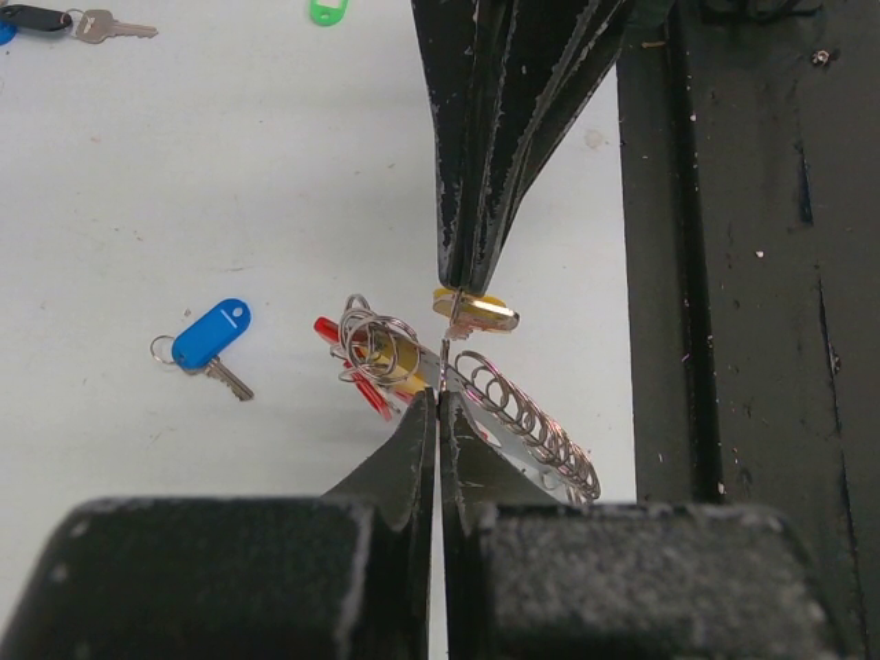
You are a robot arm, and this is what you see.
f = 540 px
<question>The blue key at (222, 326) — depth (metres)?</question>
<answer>Approx. 0.297m.</answer>
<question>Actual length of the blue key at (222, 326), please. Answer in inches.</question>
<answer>Approx. 1.9in.</answer>
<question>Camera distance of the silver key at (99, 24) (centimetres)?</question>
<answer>Approx. 35.2cm.</answer>
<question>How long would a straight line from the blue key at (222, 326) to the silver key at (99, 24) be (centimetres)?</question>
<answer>Approx. 23.3cm.</answer>
